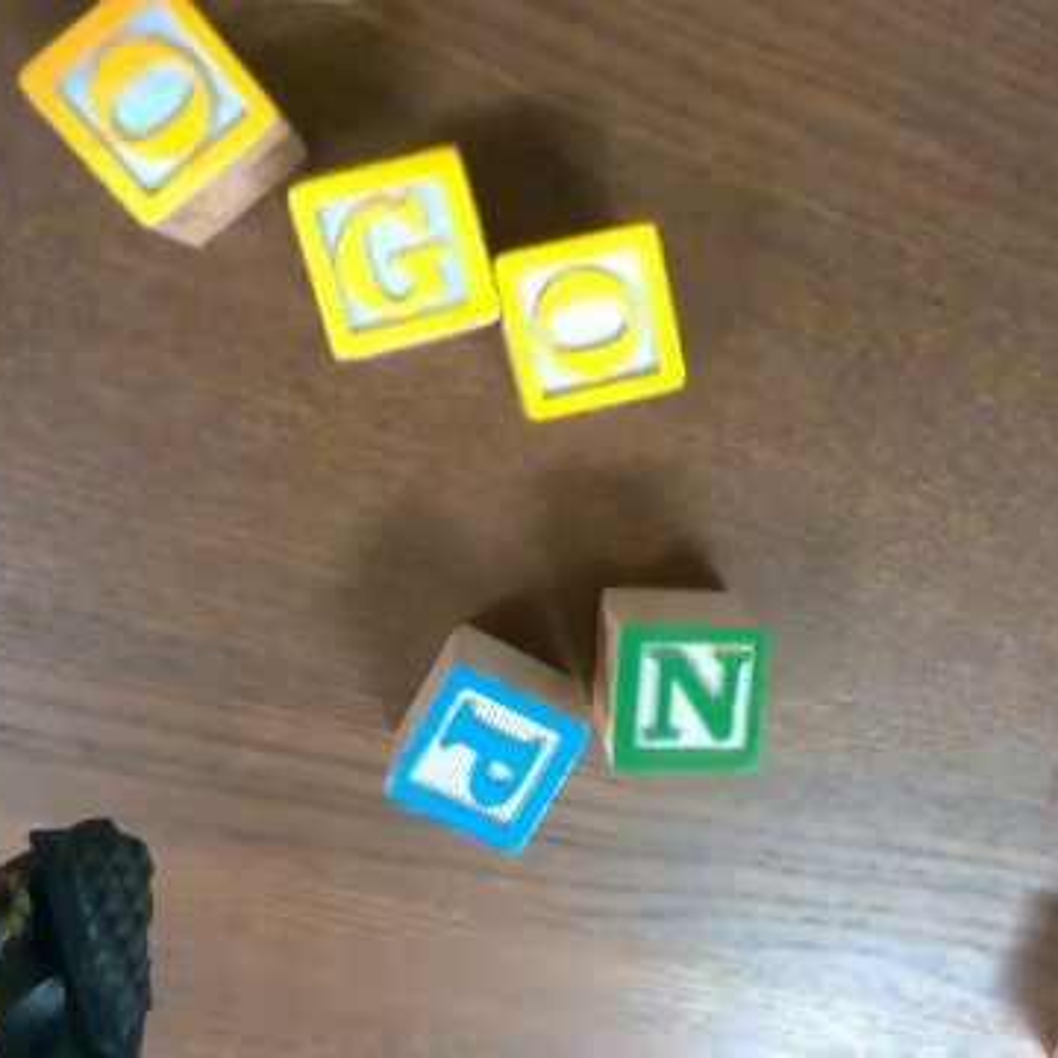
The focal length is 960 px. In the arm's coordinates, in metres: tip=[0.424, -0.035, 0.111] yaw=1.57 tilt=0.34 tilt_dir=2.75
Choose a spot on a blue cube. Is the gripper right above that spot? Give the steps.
Blue cube: pixel (486, 756)
Going straight down, the gripper lands at: (541, 605)
Error right in the picture ≈ -0.012 m
Error up in the picture ≈ -0.023 m
Picture right, in the arm's axes = (cos(yaw), sin(yaw)) = (cos(1.57), sin(1.57)) = (0.001, 1.000)
Picture up, in the arm's axes = (-sin(yaw), cos(yaw)) = (-1.000, 0.001)
Move = error right · picture right + error up · picture up = -0.012 · (0.001, 1.000) + (-0.023) · (-1.000, 0.001) = (0.023, -0.012) m
Target = tip + move = (0.424, -0.035) + (0.023, -0.012) = (0.447, -0.047) m
Length of the move = √(0.023² + (-0.012)²) = 0.026 m
Lined up (within 0.02 m)? 0.026 ≥ 0.02, so no
